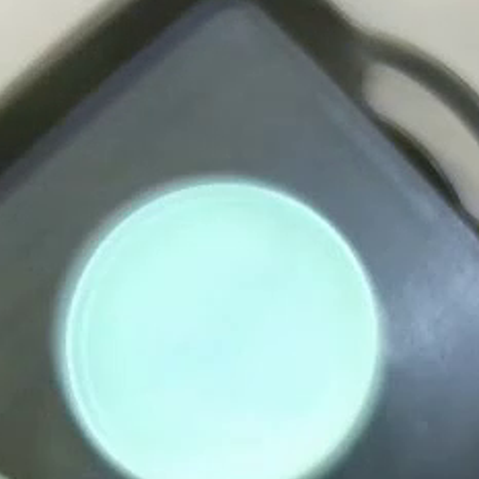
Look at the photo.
In reality, the pale green bowl is 11.4 cm wide.
Seen from the camera, the pale green bowl lies at a depth of 27.6 cm.
